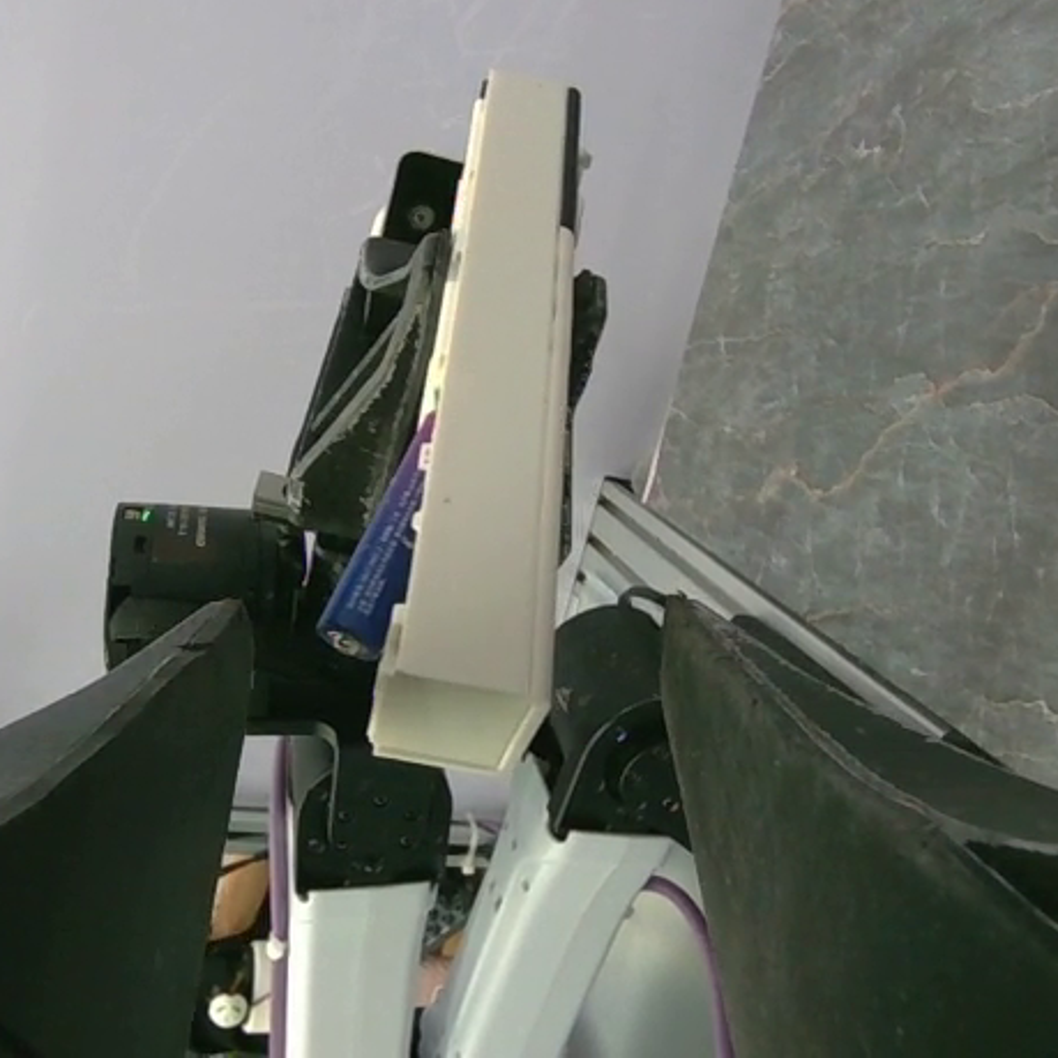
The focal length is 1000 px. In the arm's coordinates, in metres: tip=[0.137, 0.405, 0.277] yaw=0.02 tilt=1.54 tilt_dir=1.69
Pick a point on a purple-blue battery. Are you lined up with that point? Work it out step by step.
Purple-blue battery: at (369, 591)
Where the gripper would land if lowered vertically: (453, 622)
Error right in the image: about 0.002 m
Error up in the image: about 0.002 m
Image right, in the arm's axes = (cos(yaw), sin(yaw)) = (cos(0.02), sin(0.02)) = (1.000, 0.020)
Image up, in the arm's axes = (-sin(yaw), cos(yaw)) = (-0.020, 1.000)
Move = error right * image right + error up * image up = 0.002 * (1.000, 0.020) + 0.002 * (-0.020, 1.000) = (0.002, 0.002) m
New position = tip + move = (0.137, 0.405) + (0.002, 0.002) = (0.139, 0.407) m
Length of the move = sqrt(0.002^2 + 0.002^2) = 0.003 m
Lined up (within 0.02 m)? 0.003 < 0.02, so yes
